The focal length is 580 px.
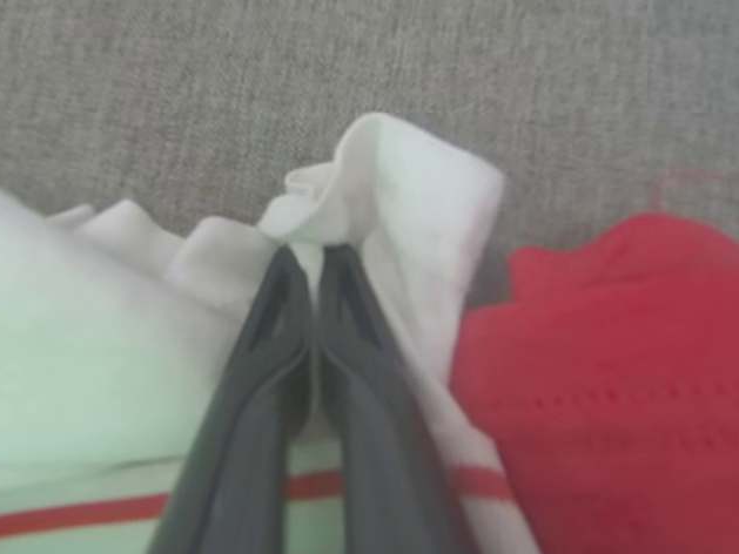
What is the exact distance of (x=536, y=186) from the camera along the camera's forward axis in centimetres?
10.1

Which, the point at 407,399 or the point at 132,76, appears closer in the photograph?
the point at 407,399

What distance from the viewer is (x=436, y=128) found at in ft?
0.333

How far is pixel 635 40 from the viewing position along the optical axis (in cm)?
10.5

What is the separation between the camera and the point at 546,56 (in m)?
0.104

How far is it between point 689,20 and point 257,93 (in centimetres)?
8.3

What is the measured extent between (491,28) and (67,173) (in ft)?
0.269

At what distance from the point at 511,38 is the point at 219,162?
5.9 centimetres

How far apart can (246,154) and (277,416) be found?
0.048 m

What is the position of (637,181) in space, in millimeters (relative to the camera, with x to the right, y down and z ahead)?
(48, -17, 103)

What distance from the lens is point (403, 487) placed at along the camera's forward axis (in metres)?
0.064

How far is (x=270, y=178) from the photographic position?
9.9cm

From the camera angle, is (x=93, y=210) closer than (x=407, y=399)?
No

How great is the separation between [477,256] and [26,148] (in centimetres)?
8.2

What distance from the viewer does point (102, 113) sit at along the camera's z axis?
0.329 ft

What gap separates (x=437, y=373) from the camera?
84mm

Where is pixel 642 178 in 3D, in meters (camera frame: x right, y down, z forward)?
(0.048, -0.018, 0.103)

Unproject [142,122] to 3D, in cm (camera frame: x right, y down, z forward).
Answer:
(-4.1, -2.8, 10.0)

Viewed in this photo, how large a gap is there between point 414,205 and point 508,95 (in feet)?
0.107

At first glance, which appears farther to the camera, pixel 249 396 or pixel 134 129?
pixel 134 129

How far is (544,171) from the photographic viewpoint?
102 mm
